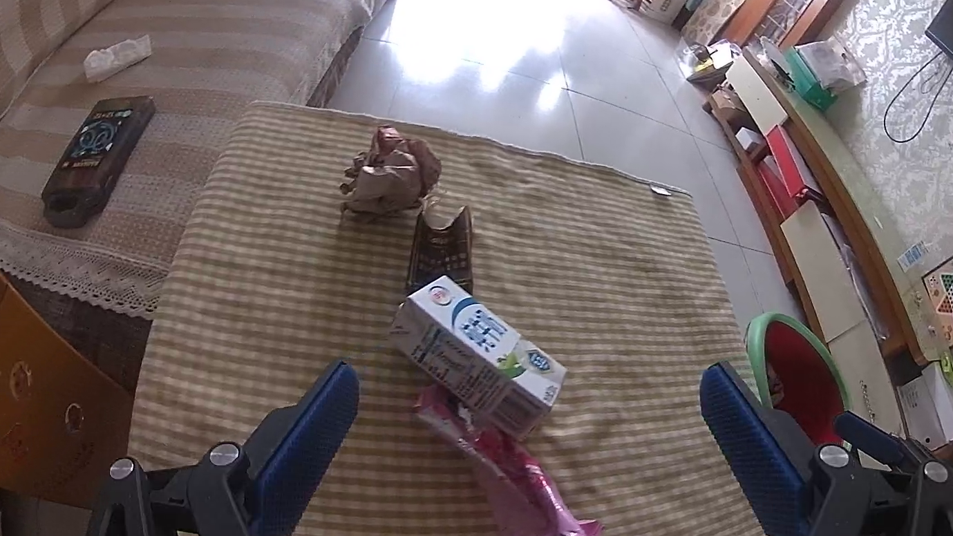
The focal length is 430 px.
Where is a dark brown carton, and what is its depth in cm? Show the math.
Location: (446, 249)
Edges: (412, 245), (472, 244)
Apparent size = √((472 − 412)² + (245 − 244)²) = 60 px
Real size ≈ 4.6 cm
Depth = focal length × real size ÷ apparent size = 430 × 4.6 ÷ 60 = 33.0 cm
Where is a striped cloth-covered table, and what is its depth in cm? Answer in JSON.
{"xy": [598, 268], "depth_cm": 39.8}
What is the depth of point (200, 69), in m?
0.420
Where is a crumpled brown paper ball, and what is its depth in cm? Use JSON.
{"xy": [389, 175], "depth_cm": 28.3}
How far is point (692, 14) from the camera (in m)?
2.615
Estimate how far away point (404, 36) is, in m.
1.337
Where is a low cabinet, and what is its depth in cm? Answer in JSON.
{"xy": [826, 199], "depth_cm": 124.7}
